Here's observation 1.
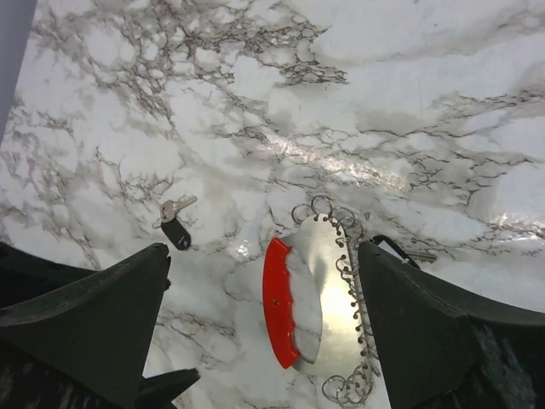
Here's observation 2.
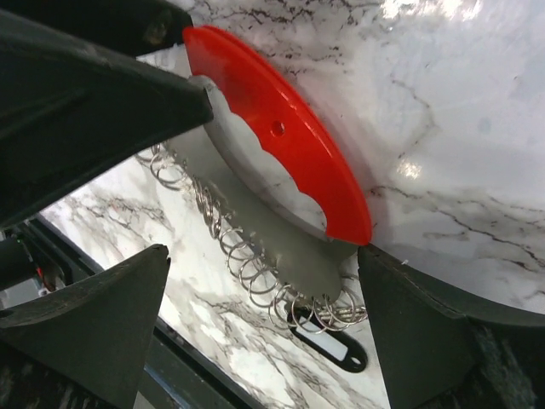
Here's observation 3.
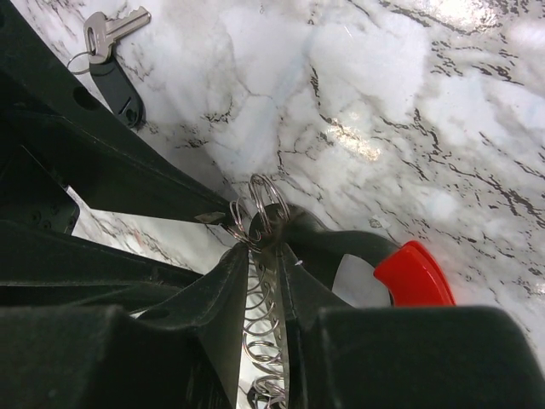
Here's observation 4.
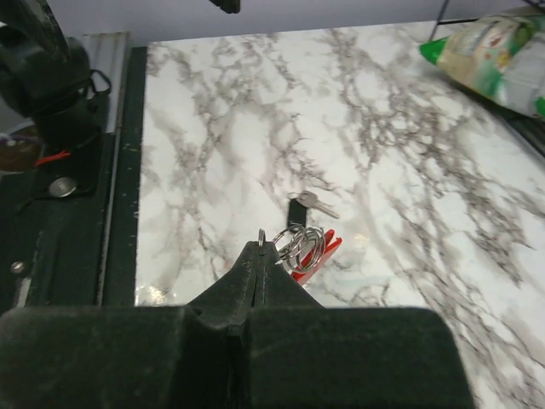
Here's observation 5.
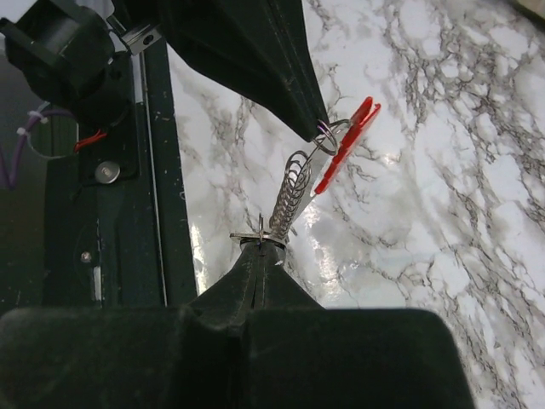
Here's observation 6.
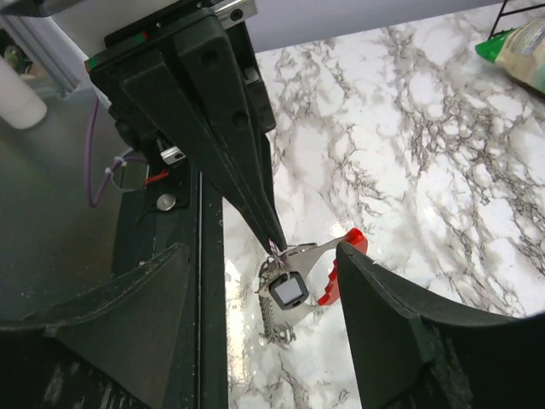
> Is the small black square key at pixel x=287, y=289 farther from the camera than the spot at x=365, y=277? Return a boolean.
true
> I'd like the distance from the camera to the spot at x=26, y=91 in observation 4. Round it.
Maybe 33 cm.
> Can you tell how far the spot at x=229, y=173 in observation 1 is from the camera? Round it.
Roughly 35 cm.
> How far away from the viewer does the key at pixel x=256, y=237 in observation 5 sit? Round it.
15 cm from the camera.
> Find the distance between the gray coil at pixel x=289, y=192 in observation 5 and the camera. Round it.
Somewhere near 15 cm.
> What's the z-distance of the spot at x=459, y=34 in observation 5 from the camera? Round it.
The depth is 45 cm.
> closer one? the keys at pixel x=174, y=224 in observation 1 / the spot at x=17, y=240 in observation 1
That's the keys at pixel x=174, y=224 in observation 1.
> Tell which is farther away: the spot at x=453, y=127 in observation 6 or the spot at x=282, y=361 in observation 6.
The spot at x=453, y=127 in observation 6 is the more distant one.
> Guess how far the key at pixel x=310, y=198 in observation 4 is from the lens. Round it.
The key at pixel x=310, y=198 in observation 4 sits about 39 cm away.
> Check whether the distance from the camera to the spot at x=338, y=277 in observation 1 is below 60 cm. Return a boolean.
true
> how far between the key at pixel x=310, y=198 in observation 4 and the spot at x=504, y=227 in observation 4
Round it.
Around 22 cm.
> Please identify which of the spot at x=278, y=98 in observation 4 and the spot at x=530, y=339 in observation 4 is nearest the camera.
I'd say the spot at x=530, y=339 in observation 4.
